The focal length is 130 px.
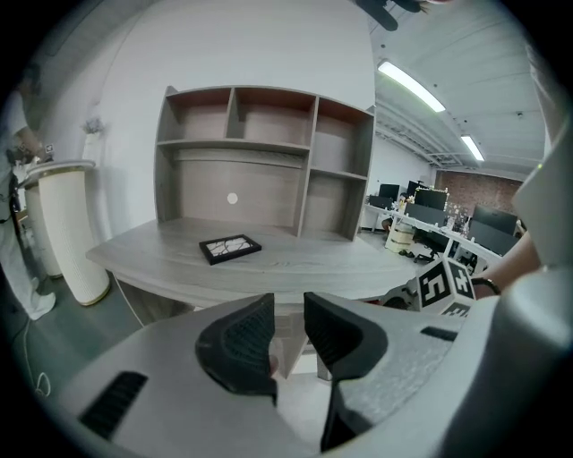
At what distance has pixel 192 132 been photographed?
47.4cm

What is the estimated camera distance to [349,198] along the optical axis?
62.1 cm

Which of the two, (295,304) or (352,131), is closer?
(295,304)

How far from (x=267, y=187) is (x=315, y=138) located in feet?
1.042

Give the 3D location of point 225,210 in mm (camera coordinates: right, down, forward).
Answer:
(-298, -82, 608)

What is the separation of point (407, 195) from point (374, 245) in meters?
1.457

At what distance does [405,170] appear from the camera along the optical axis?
323.6 centimetres

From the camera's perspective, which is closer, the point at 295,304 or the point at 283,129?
the point at 295,304

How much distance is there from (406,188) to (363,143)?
459.2 cm

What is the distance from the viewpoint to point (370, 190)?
338.0cm

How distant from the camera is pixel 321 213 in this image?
659mm

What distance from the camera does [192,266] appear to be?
270 mm

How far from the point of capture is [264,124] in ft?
1.662

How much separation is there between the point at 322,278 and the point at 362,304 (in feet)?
0.780

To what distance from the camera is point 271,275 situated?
29.1 centimetres

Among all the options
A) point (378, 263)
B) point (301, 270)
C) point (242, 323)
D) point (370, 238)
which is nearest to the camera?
point (242, 323)

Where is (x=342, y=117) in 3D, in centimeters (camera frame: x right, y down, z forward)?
(24.8, -50.3, 49.0)
